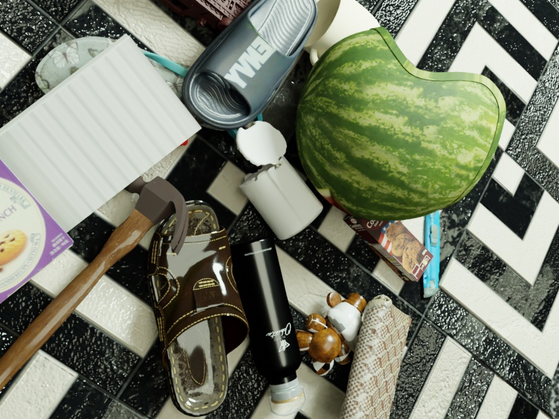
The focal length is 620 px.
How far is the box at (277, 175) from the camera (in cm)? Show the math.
Edge pixels: (240, 128), (299, 232)
Physical span parallel to the image plane ~ 16.2 cm
Span in pixels = sqrt((299 - 240)**2 + (232 - 128)**2) = 120 px
Distance = focal length * physical span / span in pixels = 620 * 16.2 / 120 = 83.7 cm
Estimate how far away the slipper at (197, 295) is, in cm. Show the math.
Edge pixels: (186, 202), (223, 400)
Physical span parallel to the image plane ~ 25.1 cm
Span in pixels = sqrt((223 - 186)**2 + (400 - 202)**2) = 201 px
Distance = focal length * physical span / span in pixels = 620 * 25.1 / 201 = 77.4 cm
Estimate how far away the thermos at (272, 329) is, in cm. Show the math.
Edge pixels: (251, 242), (291, 418)
Physical span parallel to the image plane ~ 24.0 cm
Span in pixels = sqrt((291 - 251)**2 + (418 - 242)**2) = 180 px
Distance = focal length * physical span / span in pixels = 620 * 24.0 / 180 = 82.7 cm
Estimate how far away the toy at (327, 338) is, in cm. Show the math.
Edge pixels: (328, 293), (328, 372)
Physical span parallel to the image plane ~ 10.9 cm
Span in pixels = 372 - 293 = 79 px
Distance = focal length * physical span / span in pixels = 620 * 10.9 / 79 = 85.5 cm
